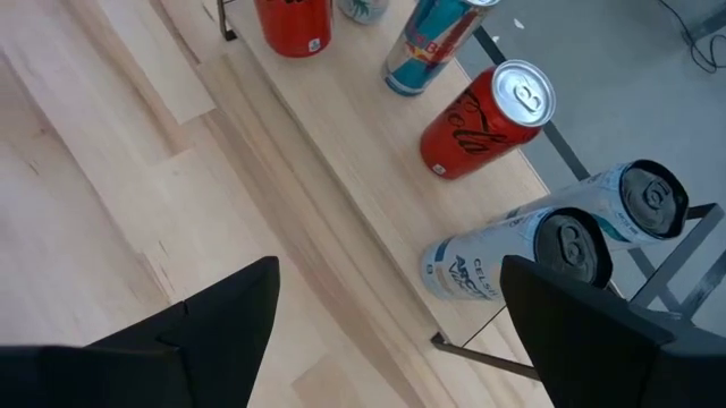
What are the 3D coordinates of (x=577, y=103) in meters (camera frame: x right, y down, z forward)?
(1.001, -0.471, 1.672)

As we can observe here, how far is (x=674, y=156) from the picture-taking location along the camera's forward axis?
1766mm

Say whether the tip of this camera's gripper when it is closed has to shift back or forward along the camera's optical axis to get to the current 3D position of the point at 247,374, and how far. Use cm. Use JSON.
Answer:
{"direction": "back", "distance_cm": 2.5}

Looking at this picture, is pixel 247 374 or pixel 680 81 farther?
pixel 680 81

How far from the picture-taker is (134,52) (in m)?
0.37

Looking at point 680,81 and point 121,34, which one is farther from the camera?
point 680,81

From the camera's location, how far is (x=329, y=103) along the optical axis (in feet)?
1.20

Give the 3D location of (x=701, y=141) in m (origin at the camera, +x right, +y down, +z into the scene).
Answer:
(1.724, -0.330, 1.836)

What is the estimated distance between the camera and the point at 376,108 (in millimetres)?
376

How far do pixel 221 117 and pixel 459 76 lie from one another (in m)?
0.26

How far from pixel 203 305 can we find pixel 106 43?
407mm

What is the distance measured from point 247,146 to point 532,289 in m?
0.34

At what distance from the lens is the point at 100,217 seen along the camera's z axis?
12.87 inches

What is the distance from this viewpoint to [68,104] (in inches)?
13.42

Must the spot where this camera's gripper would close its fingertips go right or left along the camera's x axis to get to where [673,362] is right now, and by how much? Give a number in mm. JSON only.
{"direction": "right", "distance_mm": 37}

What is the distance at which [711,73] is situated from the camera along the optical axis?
1.96 meters

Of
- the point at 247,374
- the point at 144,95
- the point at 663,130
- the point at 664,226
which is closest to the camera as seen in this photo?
the point at 247,374

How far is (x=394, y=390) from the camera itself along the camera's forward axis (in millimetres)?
361

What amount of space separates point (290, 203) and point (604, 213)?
0.879 ft

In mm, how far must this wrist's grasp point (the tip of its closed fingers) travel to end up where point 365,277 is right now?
276

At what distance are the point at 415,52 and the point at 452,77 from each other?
10.0 cm

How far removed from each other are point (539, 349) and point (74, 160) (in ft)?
1.30

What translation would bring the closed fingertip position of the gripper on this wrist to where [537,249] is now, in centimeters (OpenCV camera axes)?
(9.1, 0.6, 9.9)

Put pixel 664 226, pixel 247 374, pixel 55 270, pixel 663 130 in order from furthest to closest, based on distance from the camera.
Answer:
1. pixel 663 130
2. pixel 55 270
3. pixel 664 226
4. pixel 247 374

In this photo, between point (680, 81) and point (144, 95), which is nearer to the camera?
point (144, 95)

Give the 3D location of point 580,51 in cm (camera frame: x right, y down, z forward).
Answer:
(106.1, -74.5, 175.1)

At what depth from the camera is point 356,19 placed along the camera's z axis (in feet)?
1.27
